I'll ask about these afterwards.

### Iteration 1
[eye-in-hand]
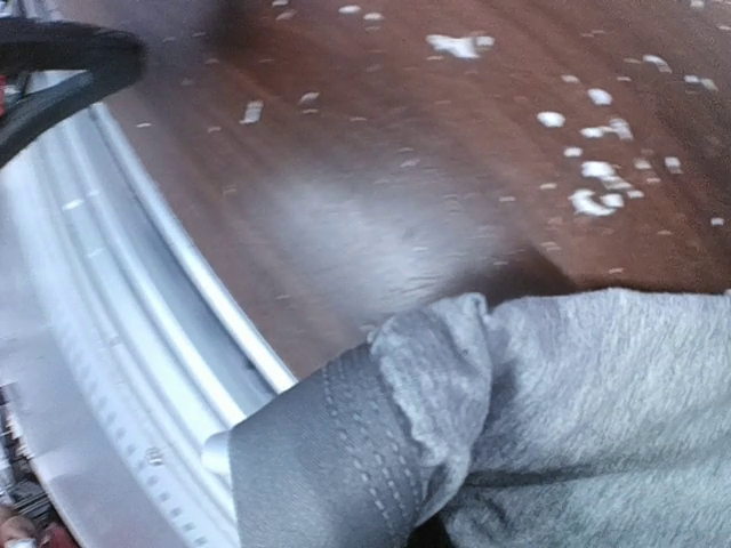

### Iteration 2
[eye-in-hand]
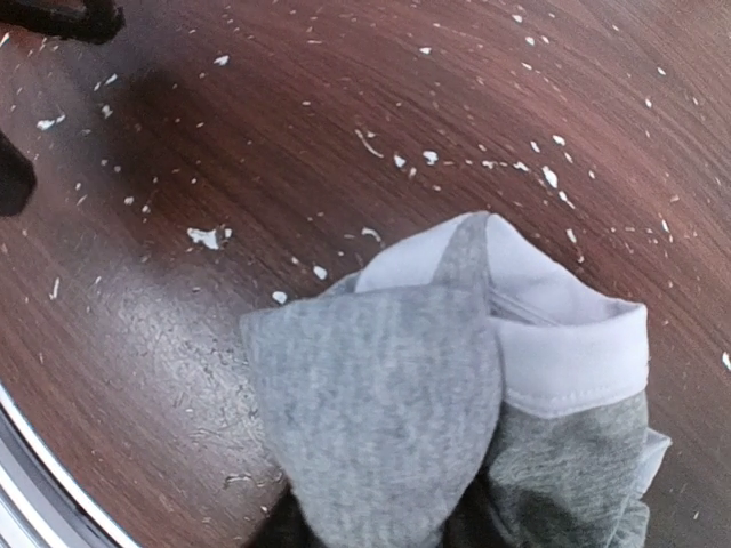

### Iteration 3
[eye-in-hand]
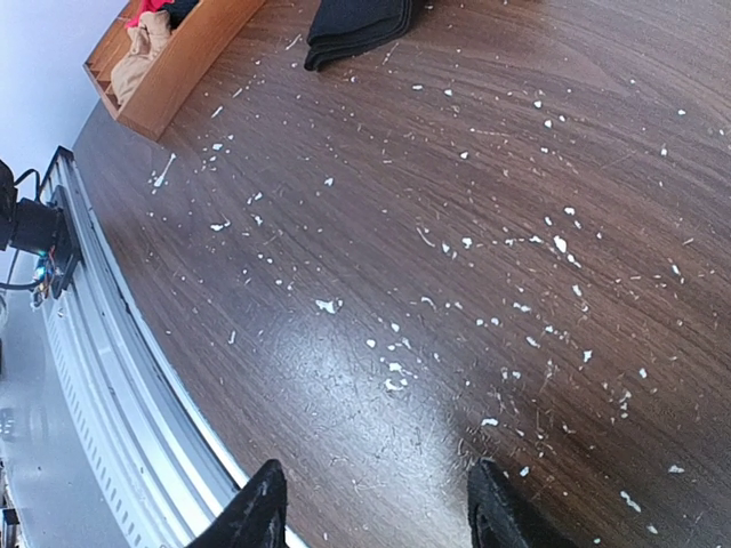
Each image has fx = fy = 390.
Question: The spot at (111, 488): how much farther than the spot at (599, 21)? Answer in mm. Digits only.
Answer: 79

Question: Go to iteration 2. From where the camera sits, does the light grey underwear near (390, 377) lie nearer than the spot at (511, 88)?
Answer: yes

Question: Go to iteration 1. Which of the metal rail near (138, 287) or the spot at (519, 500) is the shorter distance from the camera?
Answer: spot at (519, 500)

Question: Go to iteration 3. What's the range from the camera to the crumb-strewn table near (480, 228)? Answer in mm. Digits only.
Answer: 161

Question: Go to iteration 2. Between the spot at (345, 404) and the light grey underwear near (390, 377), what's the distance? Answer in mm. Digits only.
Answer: 10

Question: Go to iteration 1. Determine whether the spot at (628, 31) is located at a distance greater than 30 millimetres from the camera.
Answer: yes

